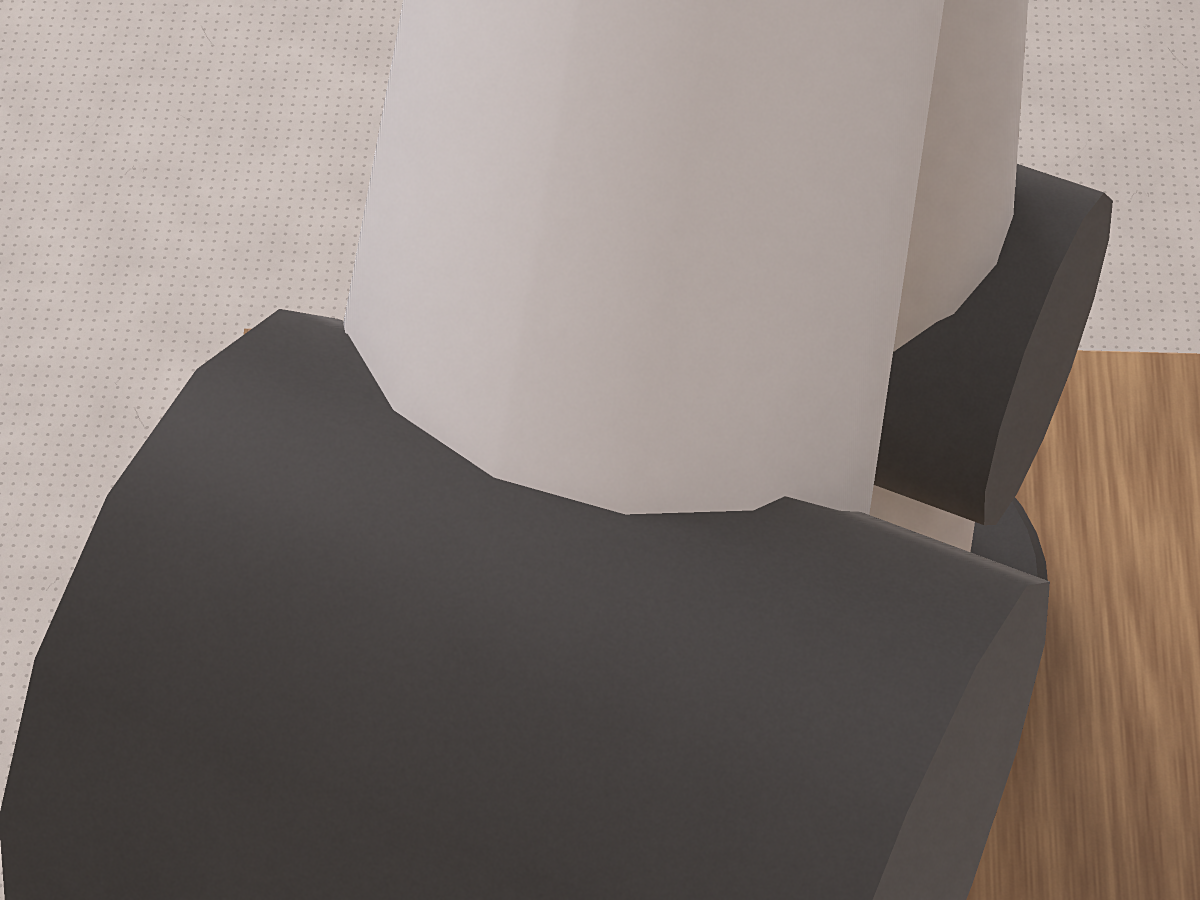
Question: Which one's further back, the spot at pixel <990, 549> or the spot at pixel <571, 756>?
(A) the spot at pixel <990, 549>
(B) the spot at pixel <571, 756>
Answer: (A) the spot at pixel <990, 549>

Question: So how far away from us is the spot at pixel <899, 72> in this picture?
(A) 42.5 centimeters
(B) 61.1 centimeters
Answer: (A) 42.5 centimeters

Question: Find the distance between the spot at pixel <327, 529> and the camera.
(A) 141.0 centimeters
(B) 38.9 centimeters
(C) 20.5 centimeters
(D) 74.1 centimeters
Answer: (B) 38.9 centimeters

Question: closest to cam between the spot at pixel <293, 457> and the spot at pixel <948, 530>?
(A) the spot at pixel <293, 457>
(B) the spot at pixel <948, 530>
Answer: (A) the spot at pixel <293, 457>

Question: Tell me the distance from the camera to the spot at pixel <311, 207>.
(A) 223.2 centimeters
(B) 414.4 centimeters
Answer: (A) 223.2 centimeters

